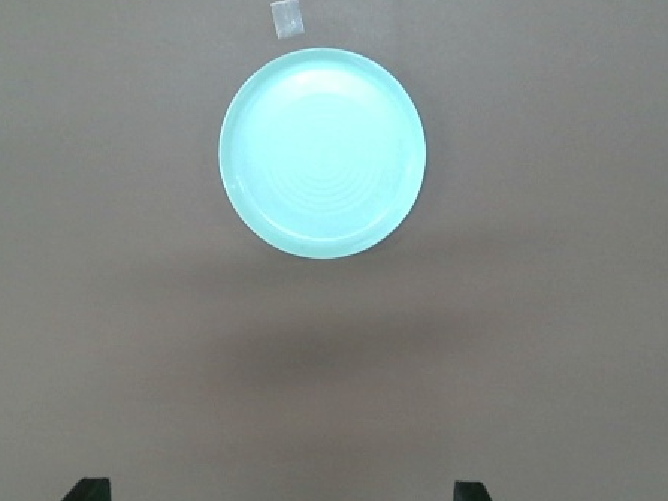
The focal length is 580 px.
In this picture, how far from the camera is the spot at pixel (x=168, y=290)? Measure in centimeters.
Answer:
It's about 55.9 cm away.
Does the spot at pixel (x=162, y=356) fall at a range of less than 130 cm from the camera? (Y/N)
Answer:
Y
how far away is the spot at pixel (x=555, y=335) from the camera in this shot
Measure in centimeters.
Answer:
It's roughly 56.5 cm from the lens.
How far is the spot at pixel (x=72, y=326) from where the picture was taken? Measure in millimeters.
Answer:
Maybe 568 mm.
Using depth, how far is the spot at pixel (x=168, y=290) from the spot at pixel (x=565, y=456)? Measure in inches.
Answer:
Just about 17.2 in.
